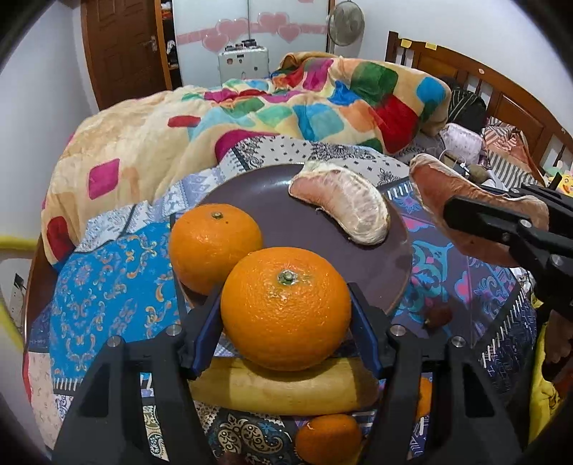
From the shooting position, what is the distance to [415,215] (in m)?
0.212

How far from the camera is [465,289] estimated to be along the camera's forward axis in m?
0.150

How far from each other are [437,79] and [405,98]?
150mm

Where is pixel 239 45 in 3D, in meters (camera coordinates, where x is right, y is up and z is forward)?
(-0.360, 1.393, 1.187)

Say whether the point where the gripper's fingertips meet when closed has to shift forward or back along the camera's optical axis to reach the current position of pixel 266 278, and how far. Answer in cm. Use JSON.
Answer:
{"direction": "back", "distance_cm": 4.1}

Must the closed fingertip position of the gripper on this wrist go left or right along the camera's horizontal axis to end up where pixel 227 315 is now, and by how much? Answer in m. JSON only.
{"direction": "left", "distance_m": 0.025}

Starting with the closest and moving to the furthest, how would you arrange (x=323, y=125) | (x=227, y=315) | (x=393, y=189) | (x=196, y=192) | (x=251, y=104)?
(x=227, y=315) < (x=393, y=189) < (x=196, y=192) < (x=323, y=125) < (x=251, y=104)

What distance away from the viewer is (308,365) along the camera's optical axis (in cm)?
8.3

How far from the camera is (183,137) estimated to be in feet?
1.326

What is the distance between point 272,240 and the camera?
0.628ft

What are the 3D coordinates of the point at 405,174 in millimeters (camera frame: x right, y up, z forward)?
(157, 75, 257)

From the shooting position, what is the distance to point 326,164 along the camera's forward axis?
220 mm

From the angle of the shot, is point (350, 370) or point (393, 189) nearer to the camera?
point (350, 370)

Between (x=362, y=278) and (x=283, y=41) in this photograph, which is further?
(x=283, y=41)

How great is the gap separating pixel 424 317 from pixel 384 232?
0.259ft

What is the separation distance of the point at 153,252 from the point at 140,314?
0.065 metres

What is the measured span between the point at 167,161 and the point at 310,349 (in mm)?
420

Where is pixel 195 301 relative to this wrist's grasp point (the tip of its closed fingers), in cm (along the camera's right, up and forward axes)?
(-6.4, -1.5, 0.8)

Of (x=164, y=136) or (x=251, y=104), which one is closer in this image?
(x=164, y=136)

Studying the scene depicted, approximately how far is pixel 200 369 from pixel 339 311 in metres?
0.061

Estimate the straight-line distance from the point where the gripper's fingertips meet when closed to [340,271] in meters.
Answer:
0.057

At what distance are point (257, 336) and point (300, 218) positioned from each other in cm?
14.1

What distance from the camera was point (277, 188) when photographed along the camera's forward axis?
23.2cm

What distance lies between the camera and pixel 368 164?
258 millimetres

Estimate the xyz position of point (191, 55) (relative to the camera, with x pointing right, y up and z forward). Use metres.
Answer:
(-0.784, 1.424, 1.236)

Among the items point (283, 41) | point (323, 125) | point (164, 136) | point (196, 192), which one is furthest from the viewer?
point (283, 41)

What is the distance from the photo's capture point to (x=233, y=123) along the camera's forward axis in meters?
0.373
